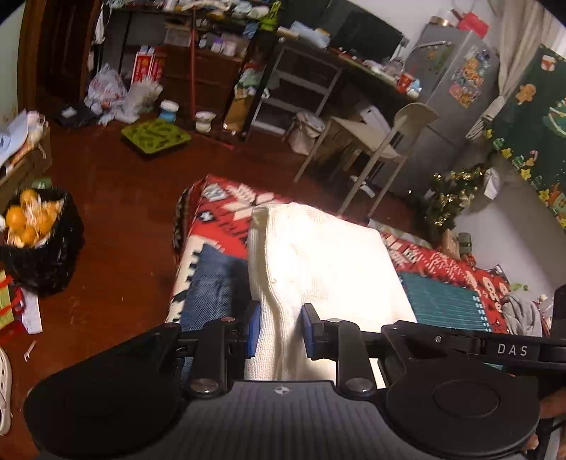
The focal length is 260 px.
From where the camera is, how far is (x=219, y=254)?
268mm

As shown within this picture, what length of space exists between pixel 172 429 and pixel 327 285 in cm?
14.1

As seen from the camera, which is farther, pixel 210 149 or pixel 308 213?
pixel 210 149

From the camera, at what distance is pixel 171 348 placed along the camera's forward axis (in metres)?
0.076

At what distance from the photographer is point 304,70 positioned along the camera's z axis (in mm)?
1508

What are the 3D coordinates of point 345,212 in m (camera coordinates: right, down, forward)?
(0.356, -0.199, 1.462)

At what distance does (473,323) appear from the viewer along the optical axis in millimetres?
430

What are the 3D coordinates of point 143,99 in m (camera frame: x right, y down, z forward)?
(-0.867, -0.918, 1.287)

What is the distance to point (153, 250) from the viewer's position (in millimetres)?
832

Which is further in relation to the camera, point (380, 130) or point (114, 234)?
point (380, 130)

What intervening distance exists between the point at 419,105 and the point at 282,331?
1.093 meters

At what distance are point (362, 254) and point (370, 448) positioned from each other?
17.9 cm

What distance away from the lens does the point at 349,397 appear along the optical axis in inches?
2.25

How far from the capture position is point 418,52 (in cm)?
136.9

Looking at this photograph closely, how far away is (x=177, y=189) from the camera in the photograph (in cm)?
106.3

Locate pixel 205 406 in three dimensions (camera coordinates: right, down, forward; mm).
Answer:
(-18, 37, 52)

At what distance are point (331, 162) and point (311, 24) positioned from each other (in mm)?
916

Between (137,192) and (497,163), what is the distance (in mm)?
2029

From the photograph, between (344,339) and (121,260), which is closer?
(344,339)

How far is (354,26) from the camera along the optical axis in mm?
1318

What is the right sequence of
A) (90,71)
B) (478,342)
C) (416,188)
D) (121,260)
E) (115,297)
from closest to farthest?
(478,342), (115,297), (121,260), (90,71), (416,188)

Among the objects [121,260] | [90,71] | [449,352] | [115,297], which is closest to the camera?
[449,352]

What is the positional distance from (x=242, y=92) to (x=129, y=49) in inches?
39.69
